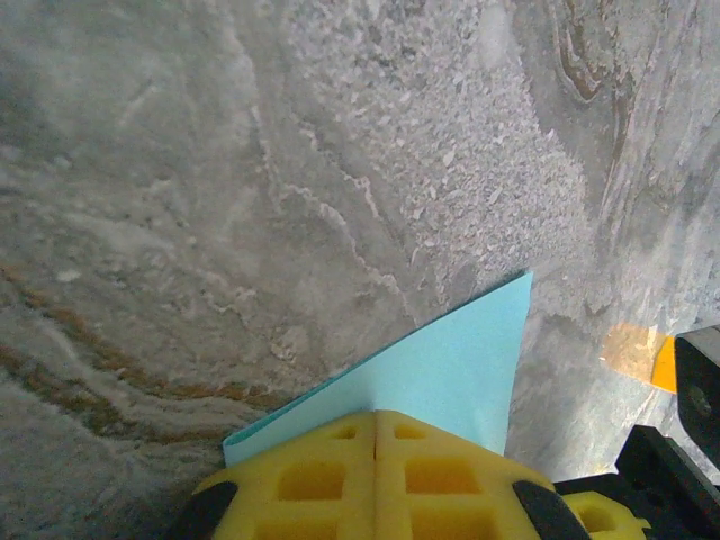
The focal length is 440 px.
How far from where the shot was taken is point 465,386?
0.121m

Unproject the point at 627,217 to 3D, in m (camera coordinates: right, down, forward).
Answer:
(0.116, -0.024, 0.194)

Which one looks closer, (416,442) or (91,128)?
(91,128)

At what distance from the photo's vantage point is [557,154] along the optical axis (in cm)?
12.6

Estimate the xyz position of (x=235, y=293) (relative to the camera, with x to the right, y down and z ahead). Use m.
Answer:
(-0.018, 0.003, 0.063)

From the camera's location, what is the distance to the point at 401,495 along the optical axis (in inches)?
2.37

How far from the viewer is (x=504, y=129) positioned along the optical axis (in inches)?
4.03

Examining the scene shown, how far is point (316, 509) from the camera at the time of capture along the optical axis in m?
0.058

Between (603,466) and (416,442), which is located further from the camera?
(603,466)

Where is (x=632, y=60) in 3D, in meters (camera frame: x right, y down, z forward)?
(0.092, -0.072, 0.150)

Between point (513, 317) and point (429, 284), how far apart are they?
0.048m

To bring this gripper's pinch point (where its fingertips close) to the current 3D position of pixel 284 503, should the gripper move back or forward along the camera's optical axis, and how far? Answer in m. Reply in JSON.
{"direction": "back", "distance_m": 0.034}

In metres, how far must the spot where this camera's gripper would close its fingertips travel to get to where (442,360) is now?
0.027

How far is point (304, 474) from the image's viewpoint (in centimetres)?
7.1

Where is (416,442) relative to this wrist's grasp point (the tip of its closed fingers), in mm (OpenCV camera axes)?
(7, -6, -18)

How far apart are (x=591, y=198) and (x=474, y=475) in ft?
0.404

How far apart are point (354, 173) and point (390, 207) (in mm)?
12

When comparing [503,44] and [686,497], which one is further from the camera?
[686,497]

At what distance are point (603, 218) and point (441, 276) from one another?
0.347ft

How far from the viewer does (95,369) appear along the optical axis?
0.052 meters

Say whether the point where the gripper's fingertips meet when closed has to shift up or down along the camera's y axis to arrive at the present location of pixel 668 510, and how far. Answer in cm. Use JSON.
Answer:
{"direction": "down", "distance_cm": 4.8}

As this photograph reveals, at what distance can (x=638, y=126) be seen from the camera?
173 mm

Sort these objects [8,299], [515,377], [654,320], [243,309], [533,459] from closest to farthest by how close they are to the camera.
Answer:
[8,299] < [243,309] < [515,377] < [533,459] < [654,320]

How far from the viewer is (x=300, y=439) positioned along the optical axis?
0.252ft

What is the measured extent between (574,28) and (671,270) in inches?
10.11

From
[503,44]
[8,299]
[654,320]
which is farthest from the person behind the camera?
[654,320]
